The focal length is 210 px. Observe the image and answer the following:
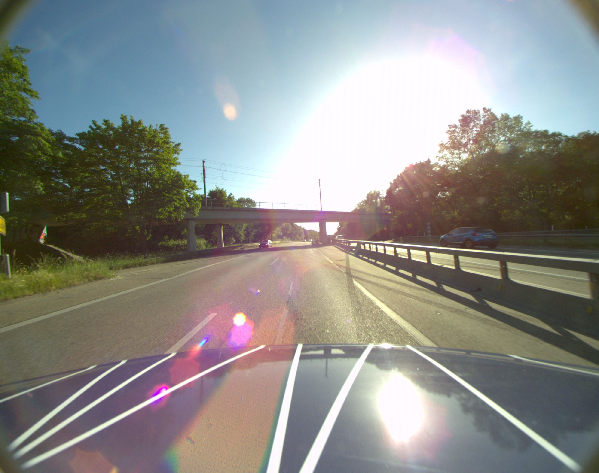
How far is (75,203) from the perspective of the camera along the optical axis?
17408mm

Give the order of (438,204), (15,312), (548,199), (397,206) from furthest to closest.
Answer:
1. (397,206)
2. (438,204)
3. (548,199)
4. (15,312)

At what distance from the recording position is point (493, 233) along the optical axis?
42.4ft

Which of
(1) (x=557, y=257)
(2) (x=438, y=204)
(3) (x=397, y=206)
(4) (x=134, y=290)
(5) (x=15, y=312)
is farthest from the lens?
(3) (x=397, y=206)

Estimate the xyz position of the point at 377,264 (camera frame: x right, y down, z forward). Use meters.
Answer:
(3.88, 1.28, 10.57)

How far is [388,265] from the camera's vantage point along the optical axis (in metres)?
9.81

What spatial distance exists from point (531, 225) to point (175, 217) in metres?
49.4

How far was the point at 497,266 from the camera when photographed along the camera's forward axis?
417 cm

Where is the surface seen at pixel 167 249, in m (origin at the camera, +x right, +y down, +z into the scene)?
(-20.94, 1.64, 33.08)

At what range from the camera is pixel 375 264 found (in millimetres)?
10519

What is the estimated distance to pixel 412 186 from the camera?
41959 mm

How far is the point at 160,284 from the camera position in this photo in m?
8.10

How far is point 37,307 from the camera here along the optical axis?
5.82 metres

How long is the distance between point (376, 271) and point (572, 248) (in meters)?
13.8

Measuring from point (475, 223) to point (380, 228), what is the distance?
3191cm

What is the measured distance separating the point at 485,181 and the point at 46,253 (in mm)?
57848

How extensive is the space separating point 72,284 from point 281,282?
24.3ft

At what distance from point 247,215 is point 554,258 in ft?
101

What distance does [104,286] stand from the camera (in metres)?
8.35

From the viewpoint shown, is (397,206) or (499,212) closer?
(499,212)

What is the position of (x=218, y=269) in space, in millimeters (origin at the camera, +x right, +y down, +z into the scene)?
(-4534, 1676, 11639)

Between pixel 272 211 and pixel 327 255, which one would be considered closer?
pixel 327 255

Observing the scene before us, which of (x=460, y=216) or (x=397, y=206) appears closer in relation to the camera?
(x=460, y=216)
